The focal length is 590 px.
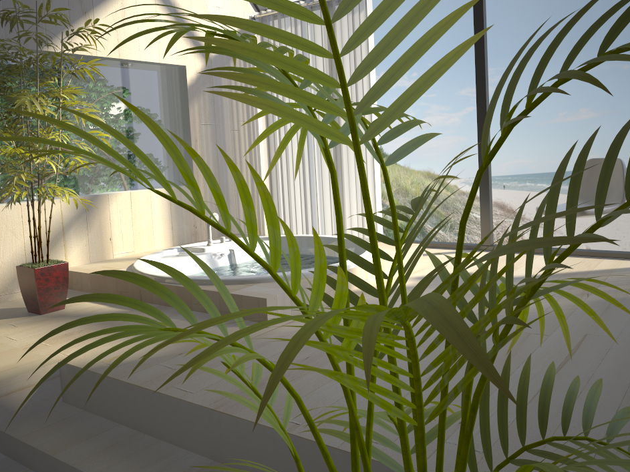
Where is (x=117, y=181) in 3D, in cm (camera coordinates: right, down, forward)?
(-145, -40, 430)

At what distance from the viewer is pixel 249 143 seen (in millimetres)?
5331

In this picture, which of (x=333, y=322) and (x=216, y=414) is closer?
(x=333, y=322)

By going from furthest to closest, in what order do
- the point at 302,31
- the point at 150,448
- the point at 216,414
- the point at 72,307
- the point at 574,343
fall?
the point at 302,31 > the point at 72,307 > the point at 574,343 > the point at 150,448 > the point at 216,414

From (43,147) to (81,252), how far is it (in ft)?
3.50

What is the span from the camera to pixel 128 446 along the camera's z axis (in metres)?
2.10

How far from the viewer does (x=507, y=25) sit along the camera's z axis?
1340cm

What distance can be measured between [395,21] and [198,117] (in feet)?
33.3

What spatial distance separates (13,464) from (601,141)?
13507mm

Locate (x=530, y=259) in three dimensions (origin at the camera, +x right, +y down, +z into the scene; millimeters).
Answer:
(209, 22, 578)

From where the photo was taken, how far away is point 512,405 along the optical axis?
186 centimetres

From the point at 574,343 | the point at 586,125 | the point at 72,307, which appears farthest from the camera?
the point at 586,125

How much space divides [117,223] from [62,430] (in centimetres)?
223

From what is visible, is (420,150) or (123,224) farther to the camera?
(420,150)

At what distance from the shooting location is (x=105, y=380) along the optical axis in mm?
2297

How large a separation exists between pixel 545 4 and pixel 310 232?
35.3ft

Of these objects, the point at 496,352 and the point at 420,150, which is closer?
the point at 496,352

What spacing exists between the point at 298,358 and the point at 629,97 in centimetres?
1285

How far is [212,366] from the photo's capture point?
2.34 meters

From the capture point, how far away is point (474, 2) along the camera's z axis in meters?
0.48

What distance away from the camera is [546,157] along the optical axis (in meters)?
13.6

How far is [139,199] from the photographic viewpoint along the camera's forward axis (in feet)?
14.4

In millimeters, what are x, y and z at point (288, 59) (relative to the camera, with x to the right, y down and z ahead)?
(-24, -166, 544)
